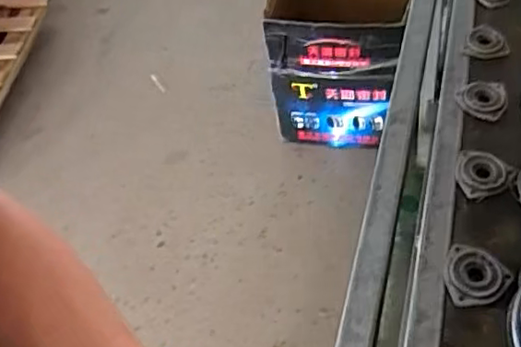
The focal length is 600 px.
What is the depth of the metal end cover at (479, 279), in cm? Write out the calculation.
Opposite edges: (443, 275), (514, 276)
Physical size ≈ 7.4 cm
Size in the image = √((514 - 443)² + (276 - 275)²) = 71 px
Distance from the camera = focal length · physical size / size in the image = 600 · 7.4 / 71 = 62.5 cm
